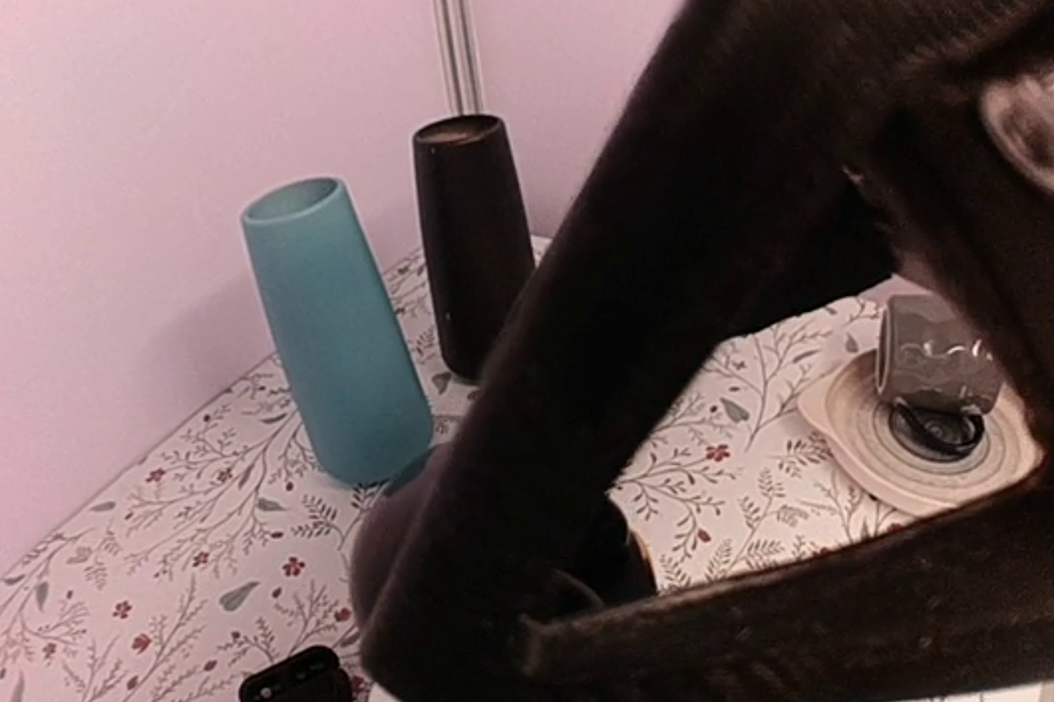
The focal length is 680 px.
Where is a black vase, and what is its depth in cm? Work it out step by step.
Pixel: (474, 229)
Opposite edges: (426, 254), (529, 237)
Size in pixels = √((529 - 426)² + (254 - 237)²) = 104 px
Actual size ≈ 8.2 cm
Depth = focal length · actual size / size in pixels = 680 · 8.2 / 104 = 53.6 cm
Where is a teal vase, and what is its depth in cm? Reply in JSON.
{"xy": [360, 398], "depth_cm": 44.6}
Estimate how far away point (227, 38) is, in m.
0.513
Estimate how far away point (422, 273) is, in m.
0.756
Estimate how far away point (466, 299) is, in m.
0.537
